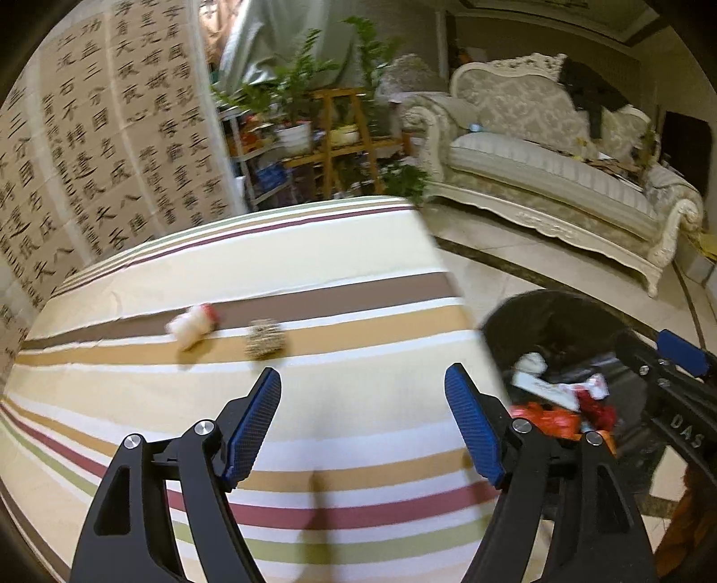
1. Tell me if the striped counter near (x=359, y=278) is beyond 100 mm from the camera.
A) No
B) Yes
B)
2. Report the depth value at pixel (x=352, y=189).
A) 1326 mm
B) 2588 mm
A)
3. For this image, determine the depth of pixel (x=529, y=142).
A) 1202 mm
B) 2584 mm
A)
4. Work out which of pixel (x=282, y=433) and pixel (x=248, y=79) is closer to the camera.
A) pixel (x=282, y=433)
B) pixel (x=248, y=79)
A)
